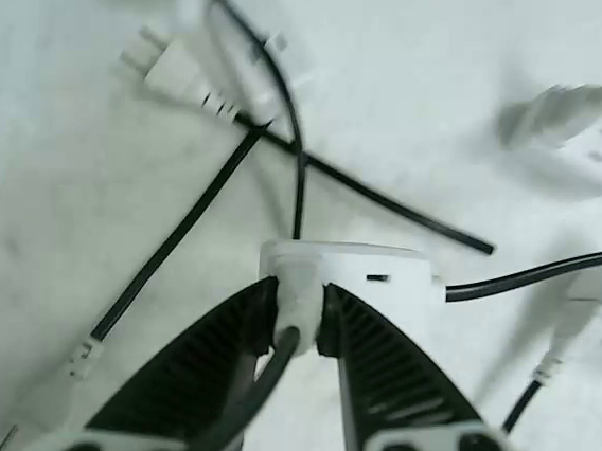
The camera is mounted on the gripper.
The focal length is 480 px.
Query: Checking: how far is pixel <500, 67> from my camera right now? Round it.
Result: That's 21 cm.
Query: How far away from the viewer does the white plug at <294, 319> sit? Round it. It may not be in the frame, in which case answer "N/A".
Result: Roughly 12 cm.
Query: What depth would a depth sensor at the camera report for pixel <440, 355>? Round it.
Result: Somewhere near 20 cm.
